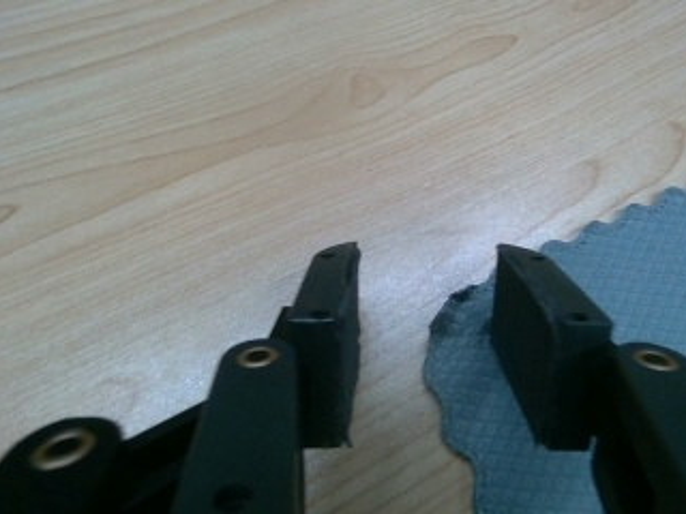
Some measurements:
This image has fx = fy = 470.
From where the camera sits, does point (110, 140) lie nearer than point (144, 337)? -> no
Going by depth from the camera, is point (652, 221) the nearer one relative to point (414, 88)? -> yes
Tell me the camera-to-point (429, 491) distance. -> 3.7 inches
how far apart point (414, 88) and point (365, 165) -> 1.4 inches
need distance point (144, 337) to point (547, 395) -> 3.6 inches
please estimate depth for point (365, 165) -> 5.3 inches
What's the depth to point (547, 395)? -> 2.7 inches
